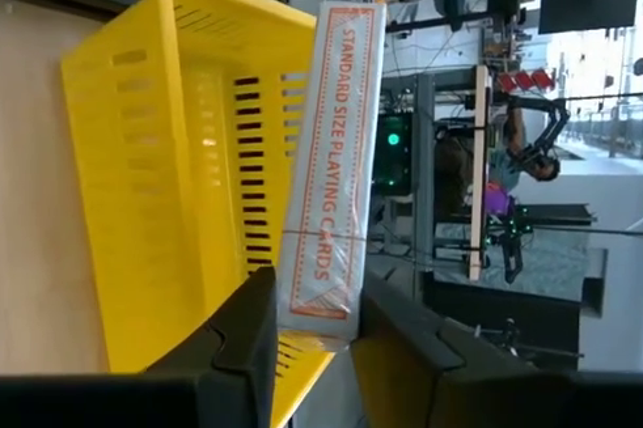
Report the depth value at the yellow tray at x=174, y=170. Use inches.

4.1 inches.

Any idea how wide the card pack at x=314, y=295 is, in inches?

0.7 inches.

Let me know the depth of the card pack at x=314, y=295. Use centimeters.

9.1 centimeters.

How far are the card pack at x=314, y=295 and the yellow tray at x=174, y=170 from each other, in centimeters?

4.6 centimeters.

